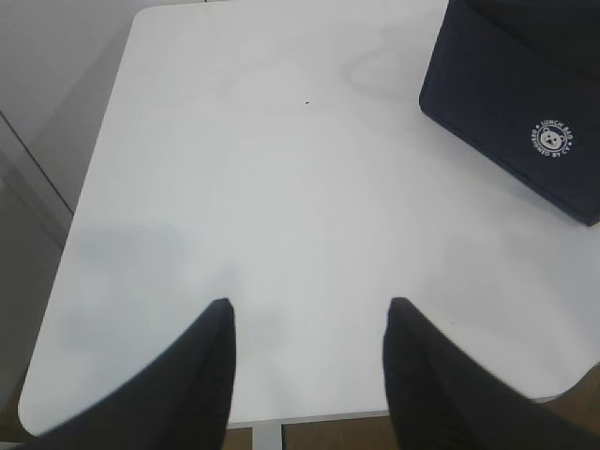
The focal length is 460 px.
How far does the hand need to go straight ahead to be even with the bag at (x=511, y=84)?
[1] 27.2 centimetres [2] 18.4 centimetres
[1]
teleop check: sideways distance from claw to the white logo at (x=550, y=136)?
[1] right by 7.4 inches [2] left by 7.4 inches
[1]
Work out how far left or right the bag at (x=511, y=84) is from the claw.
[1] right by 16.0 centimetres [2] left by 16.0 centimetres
[1]
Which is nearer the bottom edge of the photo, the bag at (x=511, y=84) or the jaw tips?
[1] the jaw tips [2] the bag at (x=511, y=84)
[1]
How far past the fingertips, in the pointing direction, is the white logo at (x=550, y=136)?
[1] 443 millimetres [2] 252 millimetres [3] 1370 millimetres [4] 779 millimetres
[2]
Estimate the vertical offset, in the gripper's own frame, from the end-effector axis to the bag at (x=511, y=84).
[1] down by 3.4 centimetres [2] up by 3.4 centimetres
[2]
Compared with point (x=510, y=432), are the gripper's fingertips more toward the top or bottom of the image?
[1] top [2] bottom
[1]
